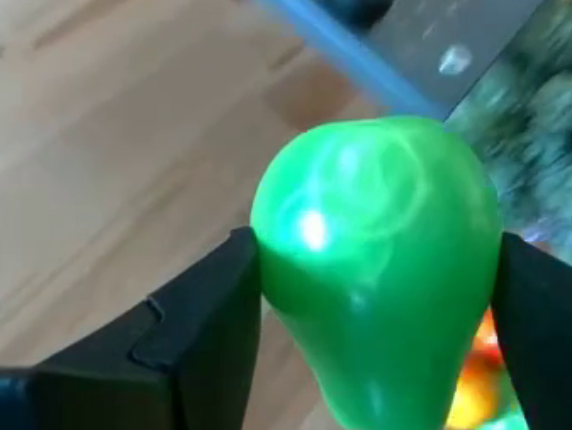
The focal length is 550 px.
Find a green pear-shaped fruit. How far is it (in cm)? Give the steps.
Pixel: (375, 206)
Opposite edges: (269, 300), (495, 263)
Size in pixels = √((495 - 269)² + (300 - 263)²) = 229 px
Real size ≈ 4.1 cm
Distance from the camera = focal length · real size / size in pixels = 550 · 4.1 / 229 = 9.8 cm
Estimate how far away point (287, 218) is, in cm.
9.7
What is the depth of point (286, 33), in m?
0.345
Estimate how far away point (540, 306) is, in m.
0.083
